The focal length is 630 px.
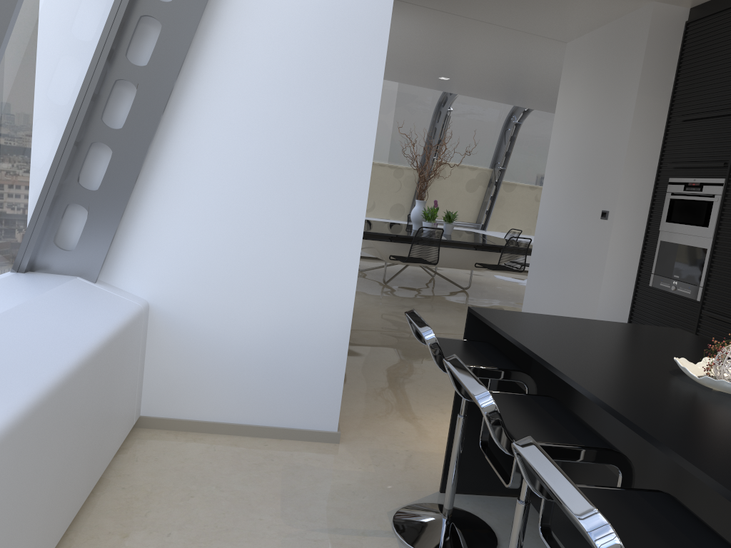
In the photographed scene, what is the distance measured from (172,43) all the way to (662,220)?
11.9 ft

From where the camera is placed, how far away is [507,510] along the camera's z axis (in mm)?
2758

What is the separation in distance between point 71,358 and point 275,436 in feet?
4.46

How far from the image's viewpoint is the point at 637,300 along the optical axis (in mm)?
4905

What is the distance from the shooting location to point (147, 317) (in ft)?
9.88

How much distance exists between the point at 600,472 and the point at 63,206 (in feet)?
8.05

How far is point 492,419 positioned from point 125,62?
2.24 meters

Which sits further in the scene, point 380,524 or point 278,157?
point 278,157

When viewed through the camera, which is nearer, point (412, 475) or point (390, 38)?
point (412, 475)

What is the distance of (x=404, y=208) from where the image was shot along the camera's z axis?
11899mm

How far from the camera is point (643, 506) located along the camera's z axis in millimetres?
1293

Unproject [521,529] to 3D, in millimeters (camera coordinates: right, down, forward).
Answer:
(442, 723, 1793)

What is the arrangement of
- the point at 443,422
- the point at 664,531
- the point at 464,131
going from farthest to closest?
the point at 464,131, the point at 443,422, the point at 664,531

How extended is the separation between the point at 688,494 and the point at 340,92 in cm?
216

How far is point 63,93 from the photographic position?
2.49 metres

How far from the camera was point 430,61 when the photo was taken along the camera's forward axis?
7.78 m

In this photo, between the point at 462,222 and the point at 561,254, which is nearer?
the point at 561,254

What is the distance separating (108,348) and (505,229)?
11.2m

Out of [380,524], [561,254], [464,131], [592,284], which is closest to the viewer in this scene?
[380,524]

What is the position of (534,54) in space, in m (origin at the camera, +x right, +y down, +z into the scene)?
(1.79, -2.33, 6.71)

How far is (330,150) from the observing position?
3.01 meters

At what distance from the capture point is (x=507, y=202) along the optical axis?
41.1ft

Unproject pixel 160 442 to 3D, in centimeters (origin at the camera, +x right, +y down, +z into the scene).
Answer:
(-97, 79, 298)
